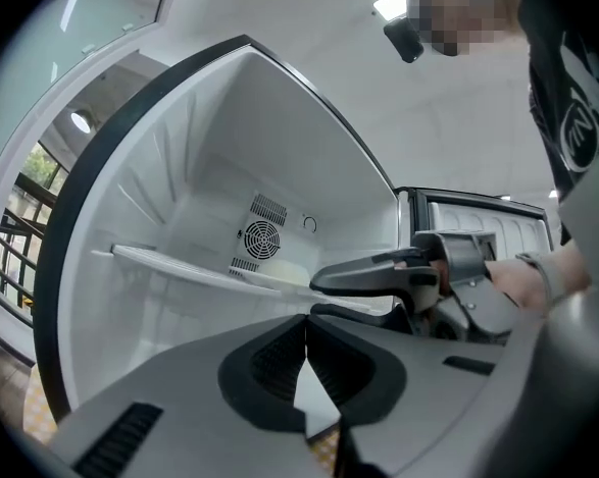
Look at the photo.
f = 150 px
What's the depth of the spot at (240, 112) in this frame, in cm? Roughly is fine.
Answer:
About 18 centimeters from the camera.
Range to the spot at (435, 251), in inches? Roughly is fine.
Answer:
It's roughly 4 inches from the lens.
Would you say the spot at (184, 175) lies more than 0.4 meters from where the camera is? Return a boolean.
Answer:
False
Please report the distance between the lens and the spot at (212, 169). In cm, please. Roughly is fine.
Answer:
That's 26 centimeters.
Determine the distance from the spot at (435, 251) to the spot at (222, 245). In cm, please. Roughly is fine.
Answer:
Roughly 30 centimeters in a straight line.
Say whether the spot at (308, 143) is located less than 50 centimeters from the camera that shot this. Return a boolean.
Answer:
True
